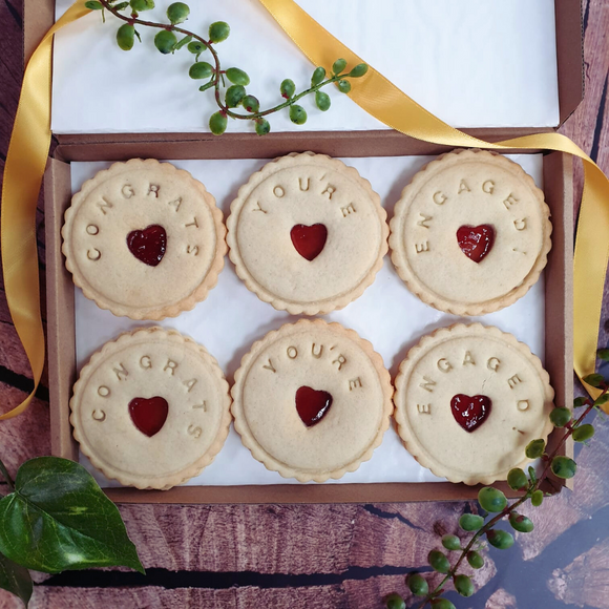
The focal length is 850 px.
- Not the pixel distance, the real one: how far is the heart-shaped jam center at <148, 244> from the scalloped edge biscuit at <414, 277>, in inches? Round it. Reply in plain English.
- The vector from the heart-shaped jam center at <148, 244> to the scalloped edge biscuit at <414, 277> has a length of 5 in.
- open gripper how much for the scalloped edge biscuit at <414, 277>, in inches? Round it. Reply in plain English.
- The estimated width of the scalloped edge biscuit at <414, 277> is 3 in.
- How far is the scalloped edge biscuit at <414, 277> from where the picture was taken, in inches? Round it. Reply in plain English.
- The scalloped edge biscuit at <414, 277> appears at a camera distance of 14 in.
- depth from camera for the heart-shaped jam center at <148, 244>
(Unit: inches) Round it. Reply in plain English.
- The heart-shaped jam center at <148, 244> sits 14 in from the camera.
